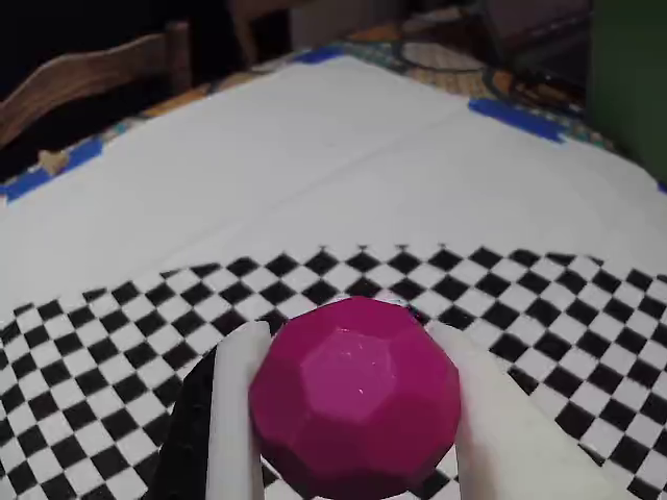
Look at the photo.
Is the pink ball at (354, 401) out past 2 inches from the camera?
yes
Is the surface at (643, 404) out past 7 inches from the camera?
yes
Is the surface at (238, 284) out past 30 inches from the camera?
no
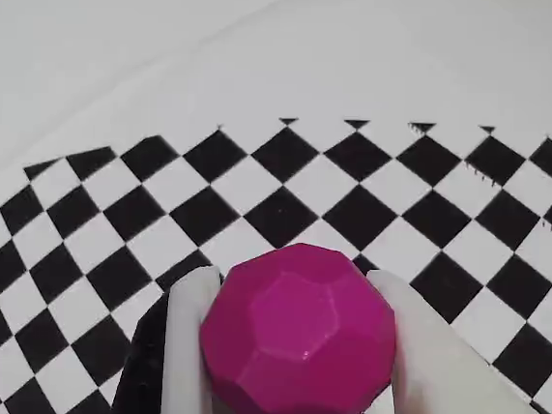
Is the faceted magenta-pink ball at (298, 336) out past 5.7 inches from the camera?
no
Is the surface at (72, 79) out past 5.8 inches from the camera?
yes
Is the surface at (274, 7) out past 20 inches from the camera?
no
